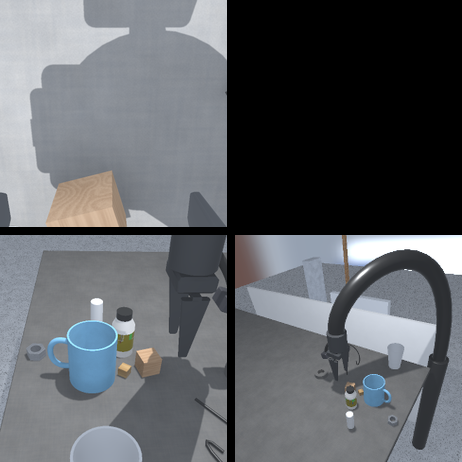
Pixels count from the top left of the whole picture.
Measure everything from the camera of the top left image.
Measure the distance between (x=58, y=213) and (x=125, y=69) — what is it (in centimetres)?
8.6

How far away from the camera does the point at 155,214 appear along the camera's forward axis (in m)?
0.17

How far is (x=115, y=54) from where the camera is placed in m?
0.14

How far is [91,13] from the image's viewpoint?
132 mm

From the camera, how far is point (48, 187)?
6.46 inches

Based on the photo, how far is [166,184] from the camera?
165mm

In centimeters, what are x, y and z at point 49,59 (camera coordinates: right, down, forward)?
(-3.5, -3.0, 13.9)

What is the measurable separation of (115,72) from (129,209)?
9.3 centimetres

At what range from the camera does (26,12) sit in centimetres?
13.2

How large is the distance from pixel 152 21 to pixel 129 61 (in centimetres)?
2.4

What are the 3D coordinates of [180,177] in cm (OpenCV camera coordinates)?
(4.4, 4.1, 16.3)

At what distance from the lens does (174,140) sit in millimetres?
155

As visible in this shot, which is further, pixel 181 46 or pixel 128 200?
pixel 128 200

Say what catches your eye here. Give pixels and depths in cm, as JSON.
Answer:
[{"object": "cube", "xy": [87, 203], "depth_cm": 13.5}]

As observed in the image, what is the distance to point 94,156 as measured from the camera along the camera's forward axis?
0.16m

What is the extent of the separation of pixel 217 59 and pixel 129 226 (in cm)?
12.4
